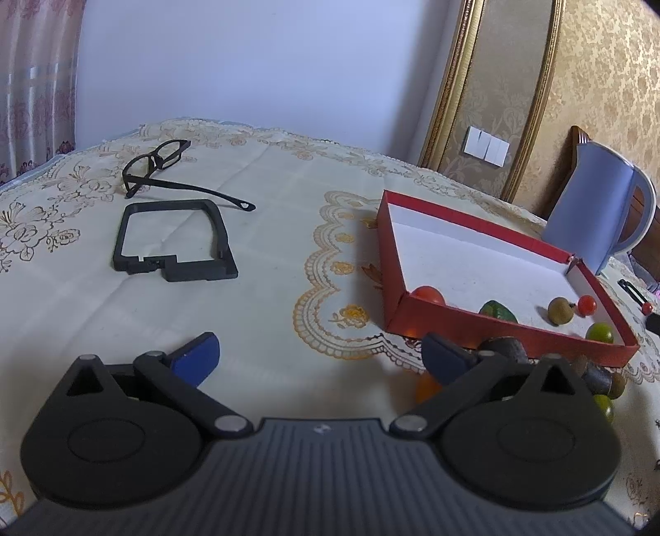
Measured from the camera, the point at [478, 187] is 922 millimeters away.
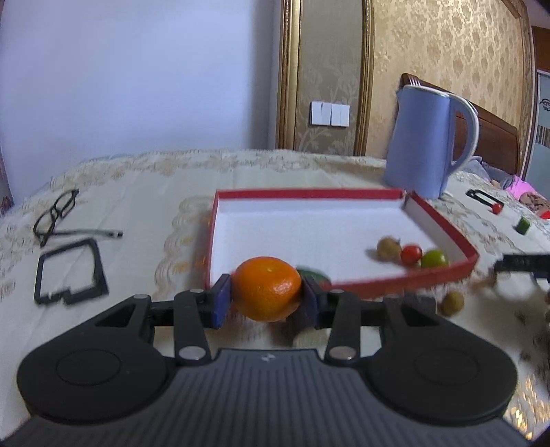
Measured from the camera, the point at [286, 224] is 338 millimeters away.
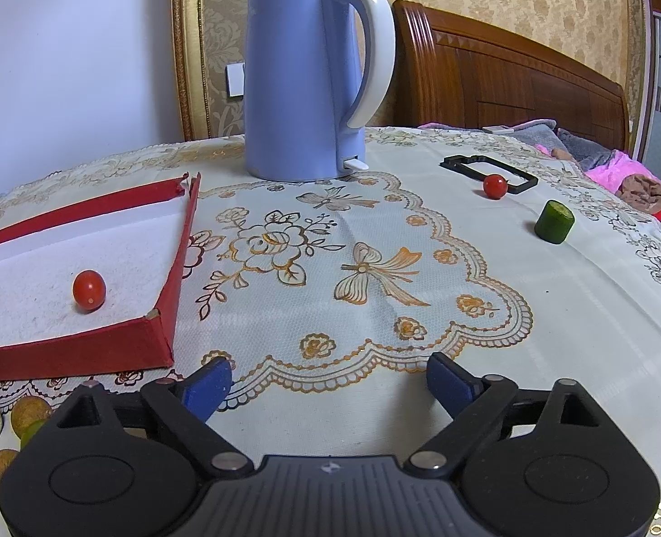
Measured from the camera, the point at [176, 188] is 282 millimeters away.
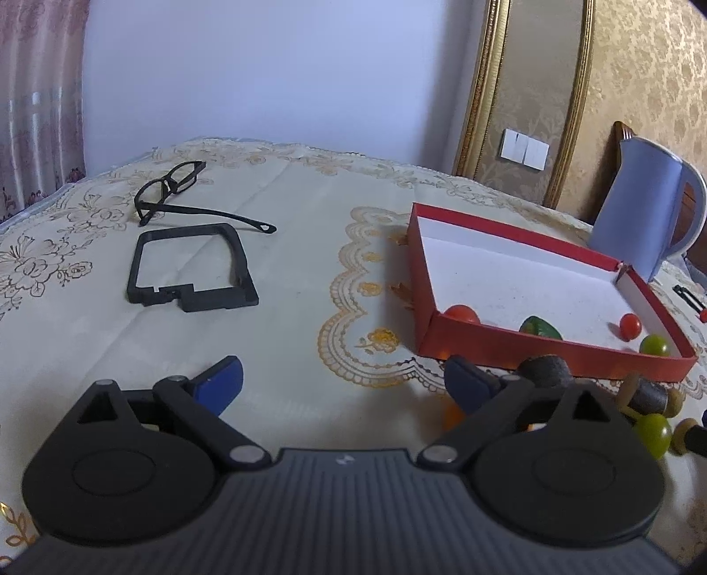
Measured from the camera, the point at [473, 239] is 335 millimeters away.
